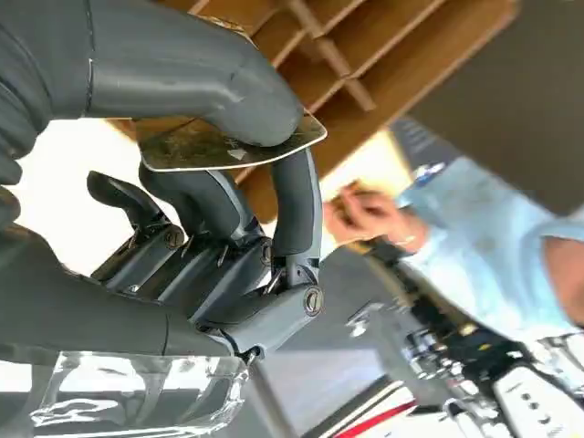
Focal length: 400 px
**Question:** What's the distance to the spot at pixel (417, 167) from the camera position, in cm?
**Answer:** around 57.1 cm

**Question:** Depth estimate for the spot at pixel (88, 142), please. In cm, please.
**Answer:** around 29.9 cm

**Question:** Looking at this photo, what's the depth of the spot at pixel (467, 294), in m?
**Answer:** around 0.790 m

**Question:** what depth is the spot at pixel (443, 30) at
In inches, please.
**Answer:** around 9.1 in

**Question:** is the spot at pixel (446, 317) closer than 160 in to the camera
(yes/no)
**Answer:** yes

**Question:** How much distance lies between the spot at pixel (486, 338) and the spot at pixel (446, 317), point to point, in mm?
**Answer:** around 216 mm

